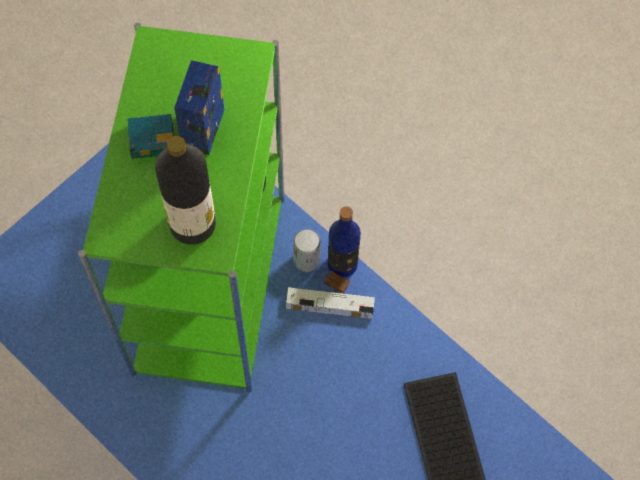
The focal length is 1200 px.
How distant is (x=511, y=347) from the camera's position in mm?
3903

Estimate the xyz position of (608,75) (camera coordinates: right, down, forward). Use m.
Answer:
(1.040, -0.593, 4.328)

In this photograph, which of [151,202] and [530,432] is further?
[530,432]

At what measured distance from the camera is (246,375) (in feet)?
9.056

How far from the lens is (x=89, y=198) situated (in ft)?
10.125

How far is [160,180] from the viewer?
2.037 meters

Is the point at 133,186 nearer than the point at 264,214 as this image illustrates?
Yes

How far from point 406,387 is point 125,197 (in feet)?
3.063

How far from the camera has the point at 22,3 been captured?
4428 mm

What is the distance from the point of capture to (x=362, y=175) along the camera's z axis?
415.3 centimetres

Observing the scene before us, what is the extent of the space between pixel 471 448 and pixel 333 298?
48.8cm

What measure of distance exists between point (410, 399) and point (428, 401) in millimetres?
43

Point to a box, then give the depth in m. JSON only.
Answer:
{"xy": [200, 106], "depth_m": 2.182}

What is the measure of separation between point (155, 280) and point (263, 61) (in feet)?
1.636

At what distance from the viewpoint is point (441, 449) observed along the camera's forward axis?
2814 mm

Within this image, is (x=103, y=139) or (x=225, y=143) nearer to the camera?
(x=225, y=143)

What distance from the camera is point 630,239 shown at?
160.02 inches

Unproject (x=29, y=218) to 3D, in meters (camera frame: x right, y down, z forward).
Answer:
(-0.740, -0.055, 3.061)
